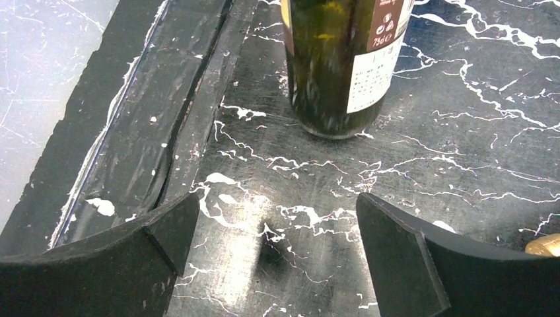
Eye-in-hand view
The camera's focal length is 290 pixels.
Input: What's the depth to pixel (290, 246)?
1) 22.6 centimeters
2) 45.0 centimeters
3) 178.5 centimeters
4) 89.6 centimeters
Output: 1
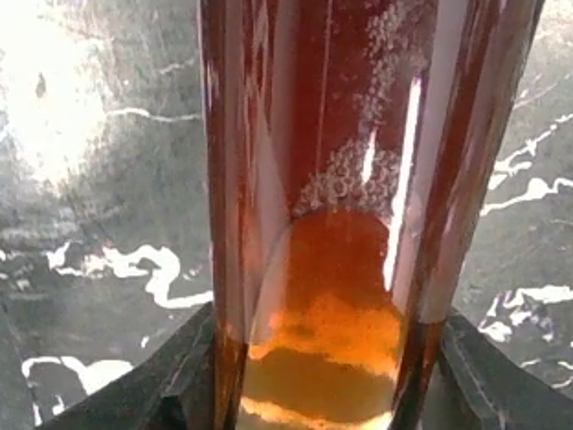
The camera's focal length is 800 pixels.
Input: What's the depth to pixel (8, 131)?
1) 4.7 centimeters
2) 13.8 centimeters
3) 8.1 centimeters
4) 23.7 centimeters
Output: 4
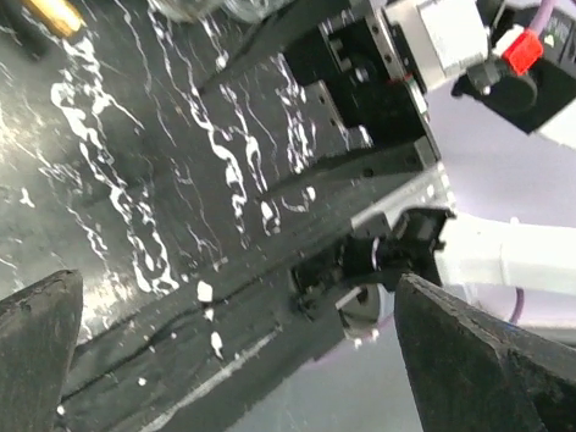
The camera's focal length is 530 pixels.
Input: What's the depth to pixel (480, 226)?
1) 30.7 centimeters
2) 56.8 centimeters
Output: 2
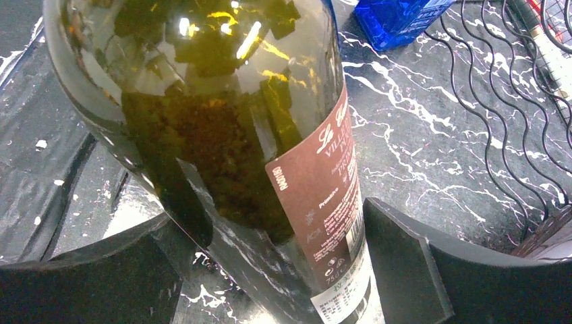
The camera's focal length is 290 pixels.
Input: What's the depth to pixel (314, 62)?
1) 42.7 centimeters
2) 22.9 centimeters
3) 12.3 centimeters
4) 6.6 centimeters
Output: 4
